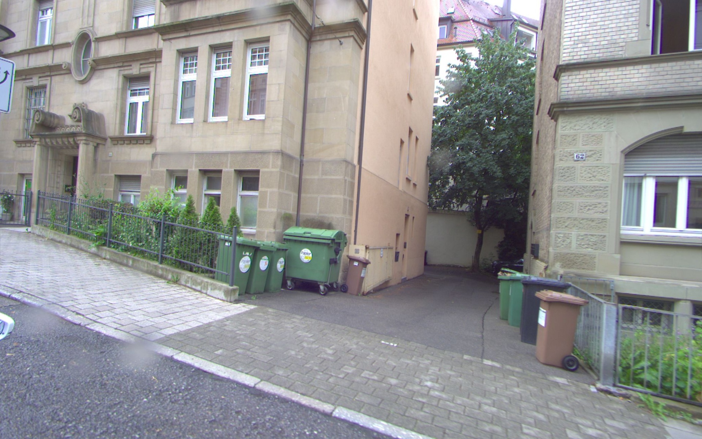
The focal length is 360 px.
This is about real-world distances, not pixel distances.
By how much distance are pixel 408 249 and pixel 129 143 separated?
11.3 metres

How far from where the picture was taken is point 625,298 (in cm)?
695

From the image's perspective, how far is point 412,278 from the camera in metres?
17.3

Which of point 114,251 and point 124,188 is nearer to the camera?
point 114,251

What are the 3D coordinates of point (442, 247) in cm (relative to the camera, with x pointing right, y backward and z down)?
(680, -2721, 129)

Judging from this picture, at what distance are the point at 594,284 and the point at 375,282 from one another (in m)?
5.41

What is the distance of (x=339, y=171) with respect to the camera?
9.09 m

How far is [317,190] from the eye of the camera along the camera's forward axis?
9252 millimetres

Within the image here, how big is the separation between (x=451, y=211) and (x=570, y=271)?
20092mm

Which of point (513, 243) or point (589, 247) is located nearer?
point (589, 247)

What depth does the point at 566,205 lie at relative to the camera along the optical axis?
7.32m

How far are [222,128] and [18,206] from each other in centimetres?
1043

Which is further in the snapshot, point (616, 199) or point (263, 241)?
point (263, 241)

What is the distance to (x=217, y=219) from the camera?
7.21m

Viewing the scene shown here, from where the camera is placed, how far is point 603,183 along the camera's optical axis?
23.3 feet

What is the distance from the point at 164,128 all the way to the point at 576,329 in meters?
10.3

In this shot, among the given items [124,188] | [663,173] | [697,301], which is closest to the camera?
[697,301]

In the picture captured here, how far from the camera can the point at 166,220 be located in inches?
302

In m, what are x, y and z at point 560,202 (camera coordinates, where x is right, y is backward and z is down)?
(4.24, -7.37, -0.52)

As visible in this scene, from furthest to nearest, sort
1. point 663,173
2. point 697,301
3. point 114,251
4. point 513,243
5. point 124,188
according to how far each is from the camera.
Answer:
point 513,243 → point 124,188 → point 114,251 → point 663,173 → point 697,301

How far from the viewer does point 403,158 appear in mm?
14757

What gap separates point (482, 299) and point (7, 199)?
57.3 ft

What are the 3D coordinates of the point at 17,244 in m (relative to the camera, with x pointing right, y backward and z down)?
(-7.98, -8.58, 0.35)
